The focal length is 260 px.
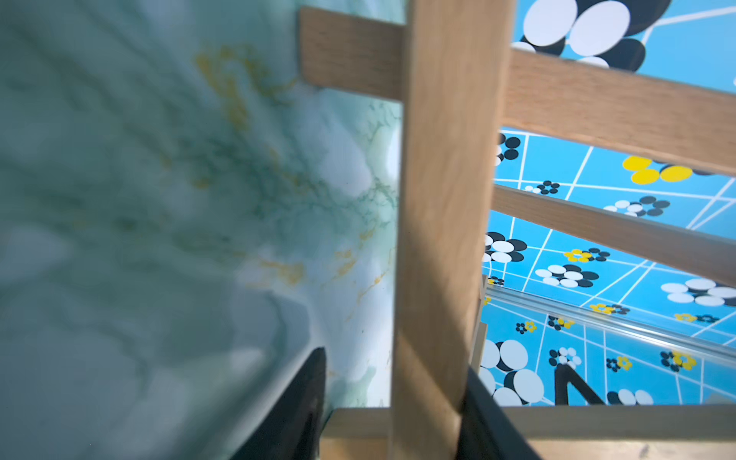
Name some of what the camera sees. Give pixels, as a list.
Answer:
- leg (437, 238)

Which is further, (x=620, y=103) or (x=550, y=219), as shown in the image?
(x=550, y=219)

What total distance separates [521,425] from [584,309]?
2.979 ft

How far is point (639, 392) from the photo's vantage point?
2.245 feet

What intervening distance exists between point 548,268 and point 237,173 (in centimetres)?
82.2

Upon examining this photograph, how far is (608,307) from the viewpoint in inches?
29.04

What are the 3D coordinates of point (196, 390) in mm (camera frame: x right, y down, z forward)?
(-47, 42, 66)

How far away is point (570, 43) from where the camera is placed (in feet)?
1.05

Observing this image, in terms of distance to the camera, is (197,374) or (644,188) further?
(644,188)

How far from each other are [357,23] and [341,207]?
62mm

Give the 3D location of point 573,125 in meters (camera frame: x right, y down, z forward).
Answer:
(0.054, -0.024, 0.072)

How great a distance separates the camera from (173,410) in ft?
0.20

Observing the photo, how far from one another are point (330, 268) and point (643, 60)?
0.44 metres

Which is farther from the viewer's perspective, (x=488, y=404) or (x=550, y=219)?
(x=550, y=219)

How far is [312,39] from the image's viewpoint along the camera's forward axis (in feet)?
0.25

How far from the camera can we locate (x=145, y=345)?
0.180ft

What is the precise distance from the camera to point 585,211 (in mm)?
152

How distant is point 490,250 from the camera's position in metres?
0.74
